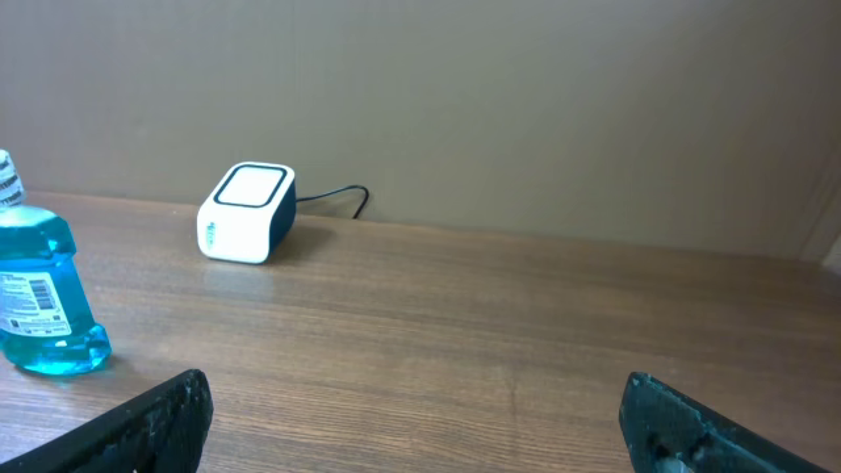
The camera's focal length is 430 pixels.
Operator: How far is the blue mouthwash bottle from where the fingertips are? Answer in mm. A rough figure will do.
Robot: 358mm
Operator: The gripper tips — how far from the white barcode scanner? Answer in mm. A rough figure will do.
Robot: 449mm
